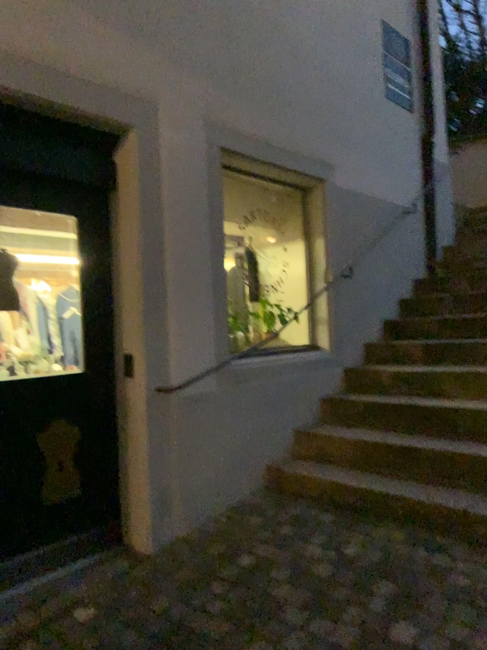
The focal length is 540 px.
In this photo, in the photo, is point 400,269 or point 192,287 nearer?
point 192,287

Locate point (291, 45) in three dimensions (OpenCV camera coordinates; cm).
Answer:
(33, -184, 365)

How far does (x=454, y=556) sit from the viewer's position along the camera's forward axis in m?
2.31

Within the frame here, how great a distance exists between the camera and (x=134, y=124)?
2.68 m

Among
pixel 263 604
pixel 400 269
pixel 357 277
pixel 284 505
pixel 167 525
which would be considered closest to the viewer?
pixel 263 604

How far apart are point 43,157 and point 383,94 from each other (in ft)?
10.8

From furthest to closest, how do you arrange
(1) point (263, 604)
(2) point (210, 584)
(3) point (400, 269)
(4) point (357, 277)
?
(3) point (400, 269) → (4) point (357, 277) → (2) point (210, 584) → (1) point (263, 604)

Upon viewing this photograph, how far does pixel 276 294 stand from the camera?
13.3 feet

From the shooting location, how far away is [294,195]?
4.14m

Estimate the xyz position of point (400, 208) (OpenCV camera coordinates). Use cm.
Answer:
(144, -99, 490)

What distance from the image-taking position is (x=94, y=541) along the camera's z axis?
2645mm

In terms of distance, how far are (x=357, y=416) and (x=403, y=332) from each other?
1.15 meters

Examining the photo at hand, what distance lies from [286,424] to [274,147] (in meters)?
1.79

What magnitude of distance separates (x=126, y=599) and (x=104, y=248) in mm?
1655

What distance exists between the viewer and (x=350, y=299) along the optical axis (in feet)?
13.5

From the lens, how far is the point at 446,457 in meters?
2.92

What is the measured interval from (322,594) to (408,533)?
1.99ft

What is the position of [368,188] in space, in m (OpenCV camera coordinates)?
(1.02, -1.05, 4.38)

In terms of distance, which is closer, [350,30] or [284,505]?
[284,505]

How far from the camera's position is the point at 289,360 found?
3521mm

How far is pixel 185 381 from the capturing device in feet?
9.30

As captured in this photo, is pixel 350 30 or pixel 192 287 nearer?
pixel 192 287

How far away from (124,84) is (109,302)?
1079 mm
